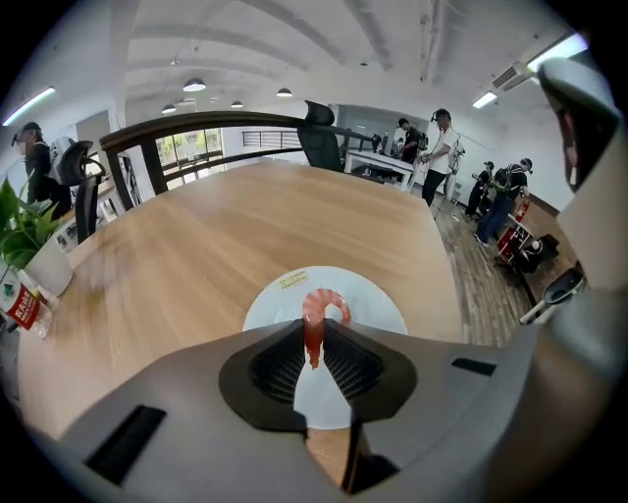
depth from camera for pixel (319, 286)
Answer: 0.166 m
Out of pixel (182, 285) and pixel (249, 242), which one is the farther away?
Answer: Pixel (249, 242)
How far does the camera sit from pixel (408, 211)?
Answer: 0.380 m
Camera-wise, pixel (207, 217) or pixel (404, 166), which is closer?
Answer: Pixel (207, 217)
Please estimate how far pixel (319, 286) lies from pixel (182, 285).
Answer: 0.175 m
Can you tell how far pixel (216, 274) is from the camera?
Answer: 0.171 m
